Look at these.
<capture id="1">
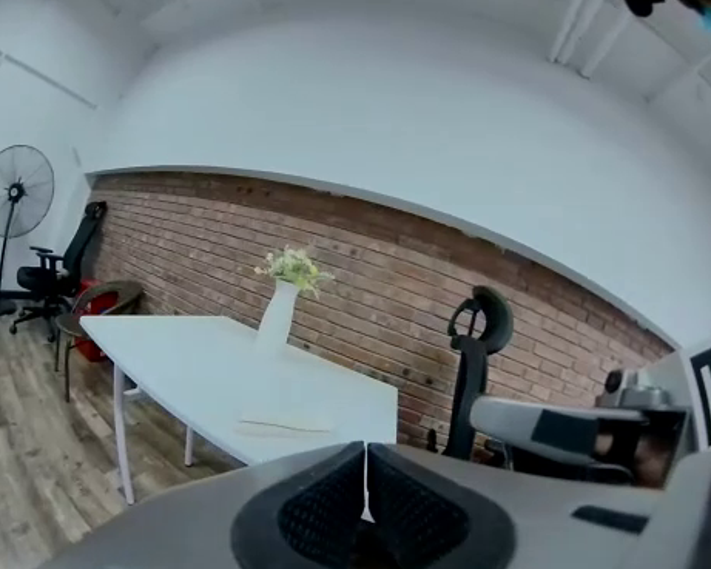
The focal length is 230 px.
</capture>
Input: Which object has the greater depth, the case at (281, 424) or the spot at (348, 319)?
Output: the spot at (348, 319)
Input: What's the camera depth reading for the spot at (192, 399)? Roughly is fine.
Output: 32 cm
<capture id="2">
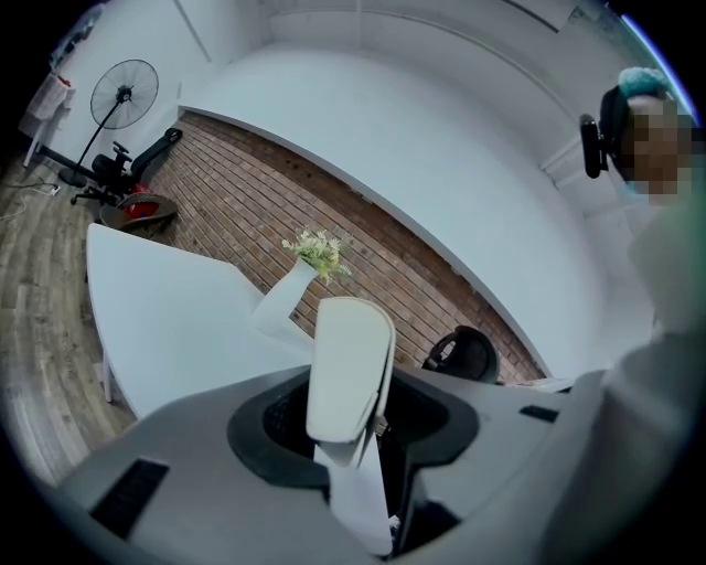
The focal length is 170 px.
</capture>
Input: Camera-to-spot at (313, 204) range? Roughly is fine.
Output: 86 cm
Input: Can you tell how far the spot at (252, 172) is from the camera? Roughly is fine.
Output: 87 cm
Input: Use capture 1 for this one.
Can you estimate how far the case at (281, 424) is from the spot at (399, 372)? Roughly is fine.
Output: 69 cm
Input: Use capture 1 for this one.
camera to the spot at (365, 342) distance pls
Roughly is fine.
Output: 98 cm
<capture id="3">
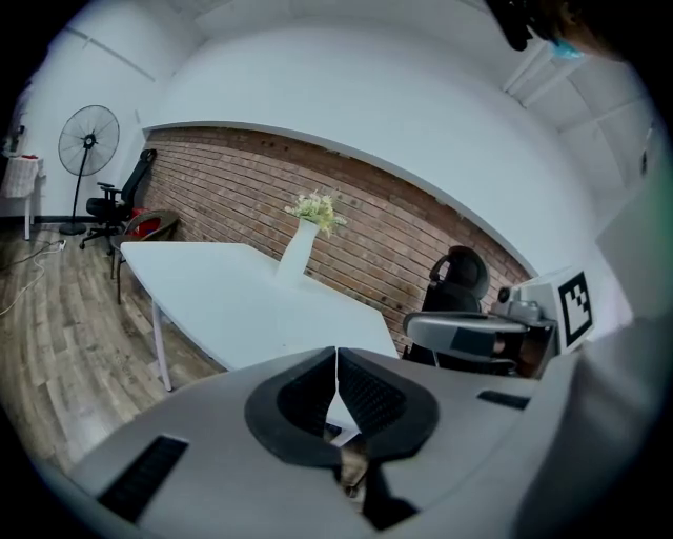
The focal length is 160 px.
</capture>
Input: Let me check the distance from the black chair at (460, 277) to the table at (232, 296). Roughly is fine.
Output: 70 cm
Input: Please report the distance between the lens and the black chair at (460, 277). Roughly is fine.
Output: 48 cm
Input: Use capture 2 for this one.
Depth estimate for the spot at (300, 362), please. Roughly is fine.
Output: 45 cm
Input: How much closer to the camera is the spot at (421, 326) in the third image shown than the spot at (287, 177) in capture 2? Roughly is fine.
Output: 75 cm
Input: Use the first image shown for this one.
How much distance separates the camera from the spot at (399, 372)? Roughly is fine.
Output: 94 cm
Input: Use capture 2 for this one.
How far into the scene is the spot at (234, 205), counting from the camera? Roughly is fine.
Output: 85 cm
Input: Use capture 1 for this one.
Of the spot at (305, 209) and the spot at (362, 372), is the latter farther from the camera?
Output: no
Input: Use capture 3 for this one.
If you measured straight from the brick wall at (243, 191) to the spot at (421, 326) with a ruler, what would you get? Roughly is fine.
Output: 118 cm
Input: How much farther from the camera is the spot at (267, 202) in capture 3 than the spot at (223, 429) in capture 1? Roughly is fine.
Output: 61 cm
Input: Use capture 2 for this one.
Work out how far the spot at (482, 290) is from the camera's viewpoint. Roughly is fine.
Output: 75 cm
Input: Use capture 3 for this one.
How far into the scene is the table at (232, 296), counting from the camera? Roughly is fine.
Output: 34 cm
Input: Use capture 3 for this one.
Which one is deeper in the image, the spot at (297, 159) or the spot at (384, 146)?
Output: the spot at (297, 159)
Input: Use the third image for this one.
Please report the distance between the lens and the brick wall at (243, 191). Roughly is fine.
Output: 90 cm
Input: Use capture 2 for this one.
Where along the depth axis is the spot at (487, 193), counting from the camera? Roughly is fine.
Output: 75 cm
